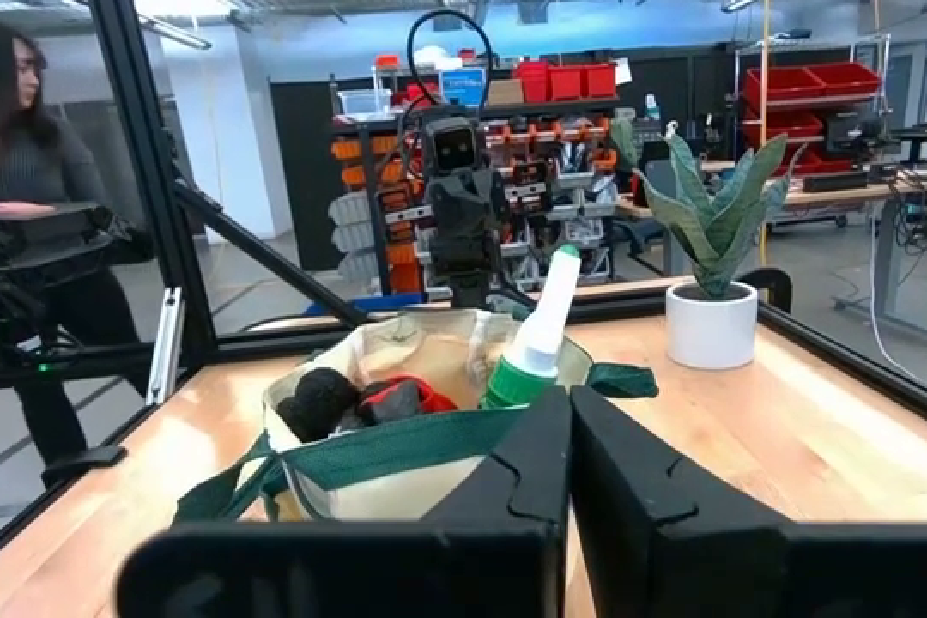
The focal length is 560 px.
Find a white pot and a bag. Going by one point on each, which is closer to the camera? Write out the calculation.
White pot: pixel (709, 325), depth ~ 57.6 cm
Bag: pixel (375, 472), depth ~ 21.8 cm
Depths: 21.8 < 57.6
Answer: bag
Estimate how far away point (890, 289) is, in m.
2.737
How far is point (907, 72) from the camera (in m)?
4.727
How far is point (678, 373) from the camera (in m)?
0.588
